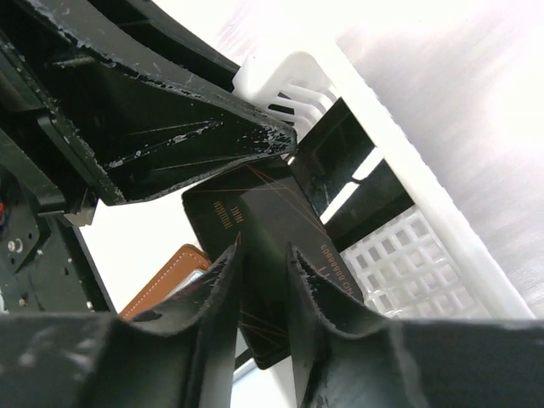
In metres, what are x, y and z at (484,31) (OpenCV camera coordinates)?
(0.088, -0.073, 0.137)

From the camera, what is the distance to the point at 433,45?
14.6 cm

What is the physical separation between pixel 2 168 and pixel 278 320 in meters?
0.319

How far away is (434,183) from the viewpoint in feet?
0.287

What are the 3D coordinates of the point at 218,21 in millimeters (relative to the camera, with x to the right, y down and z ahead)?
(-34, -115, 206)

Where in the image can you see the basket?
(408,246)

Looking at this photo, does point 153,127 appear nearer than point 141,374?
No

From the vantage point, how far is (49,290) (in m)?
0.296

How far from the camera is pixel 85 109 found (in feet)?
0.371

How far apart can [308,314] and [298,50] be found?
0.285ft

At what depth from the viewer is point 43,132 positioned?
11.3cm

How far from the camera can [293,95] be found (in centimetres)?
14.0

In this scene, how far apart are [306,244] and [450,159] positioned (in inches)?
2.83

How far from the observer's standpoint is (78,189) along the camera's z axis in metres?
0.128

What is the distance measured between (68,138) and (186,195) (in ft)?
0.198

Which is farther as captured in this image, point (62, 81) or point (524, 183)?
point (524, 183)

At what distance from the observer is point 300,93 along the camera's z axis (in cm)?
13.9

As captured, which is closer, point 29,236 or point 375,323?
point 375,323

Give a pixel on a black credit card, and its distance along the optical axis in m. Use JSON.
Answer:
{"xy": [263, 229], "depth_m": 0.149}
